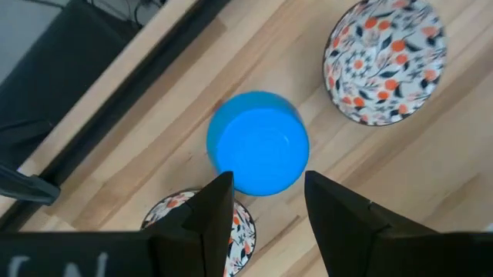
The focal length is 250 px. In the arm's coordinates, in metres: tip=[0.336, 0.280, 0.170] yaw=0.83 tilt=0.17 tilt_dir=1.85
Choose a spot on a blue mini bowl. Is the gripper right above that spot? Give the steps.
Blue mini bowl: at (257, 137)
Going straight down, the gripper lands at: (247, 133)
Offset right in the picture: about 0.010 m
Offset up in the picture: about -0.004 m
Picture right, in the arm's axes = (cos(yaw), sin(yaw)) = (cos(0.83), sin(0.83)) = (0.675, 0.738)
Picture up, in the arm's axes = (-sin(yaw), cos(yaw)) = (-0.738, 0.675)
Move = offset right * picture right + offset up * picture up = 0.010 * (0.675, 0.738) + (-0.004) * (-0.738, 0.675) = (0.010, 0.005) m
New position = tip + move = (0.336, 0.280) + (0.010, 0.005) = (0.346, 0.285) m
Length of the move = sqrt(0.010^2 + 0.005^2) = 0.011 m
Lined up (within 0.02 m)? 0.011 < 0.02, so yes
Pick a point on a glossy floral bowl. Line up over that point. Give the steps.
Glossy floral bowl: at (386, 49)
Going straight down, the gripper lands at: (247, 133)
Offset right in the picture: about 0.147 m
Offset up in the picture: about 0.081 m
Picture right, in the arm's axes = (cos(yaw), sin(yaw)) = (cos(0.83), sin(0.83)) = (0.675, 0.738)
Picture up, in the arm's axes = (-sin(yaw), cos(yaw)) = (-0.738, 0.675)
Move = offset right * picture right + offset up * picture up = 0.147 * (0.675, 0.738) + 0.081 * (-0.738, 0.675) = (0.039, 0.163) m
New position = tip + move = (0.336, 0.280) + (0.039, 0.163) = (0.375, 0.443) m
Length of the move = sqrt(0.039^2 + 0.163^2) = 0.168 m
Lined up to begin with (within 0.02 m)? 0.168 >= 0.02, so no
